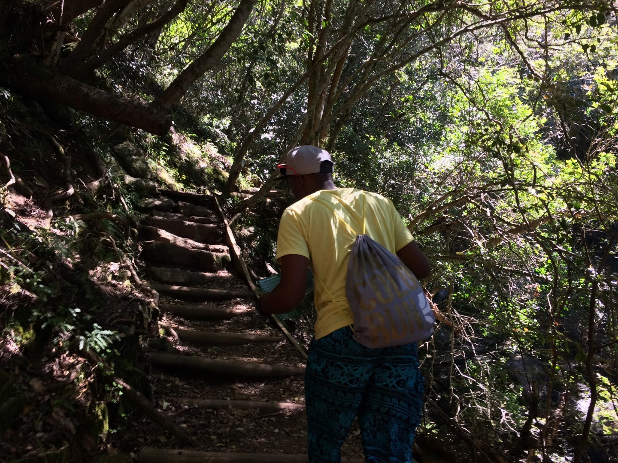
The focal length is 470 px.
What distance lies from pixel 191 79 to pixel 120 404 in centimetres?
436

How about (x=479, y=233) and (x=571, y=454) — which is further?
(x=479, y=233)

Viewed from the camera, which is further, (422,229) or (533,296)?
(422,229)

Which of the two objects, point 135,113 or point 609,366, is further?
point 135,113

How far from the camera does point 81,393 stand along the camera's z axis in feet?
9.56

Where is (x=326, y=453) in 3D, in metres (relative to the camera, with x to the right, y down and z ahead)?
(0.07, 0.86, 1.83)

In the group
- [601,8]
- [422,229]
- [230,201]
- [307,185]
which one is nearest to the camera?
[307,185]

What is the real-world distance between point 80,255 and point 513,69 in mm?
7343

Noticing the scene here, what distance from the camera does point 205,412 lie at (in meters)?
3.78

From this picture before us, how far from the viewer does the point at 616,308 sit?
301 cm

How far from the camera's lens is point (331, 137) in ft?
27.6

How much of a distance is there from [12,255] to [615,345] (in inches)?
167

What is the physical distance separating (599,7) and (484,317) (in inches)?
151

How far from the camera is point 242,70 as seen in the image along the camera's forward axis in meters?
13.0

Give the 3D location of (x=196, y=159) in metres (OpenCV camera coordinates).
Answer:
(-2.54, -1.63, 10.66)

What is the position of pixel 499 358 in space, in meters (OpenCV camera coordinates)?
(2.37, 1.59, 5.87)

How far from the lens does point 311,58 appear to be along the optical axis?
25.7 ft

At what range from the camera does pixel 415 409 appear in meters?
1.83

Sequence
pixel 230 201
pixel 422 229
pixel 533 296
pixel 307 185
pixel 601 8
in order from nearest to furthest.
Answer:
pixel 307 185 < pixel 601 8 < pixel 533 296 < pixel 422 229 < pixel 230 201

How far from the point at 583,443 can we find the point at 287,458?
72.2 inches

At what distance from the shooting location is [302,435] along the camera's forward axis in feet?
12.3

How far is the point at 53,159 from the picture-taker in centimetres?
584

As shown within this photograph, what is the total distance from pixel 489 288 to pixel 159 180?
6.08 metres
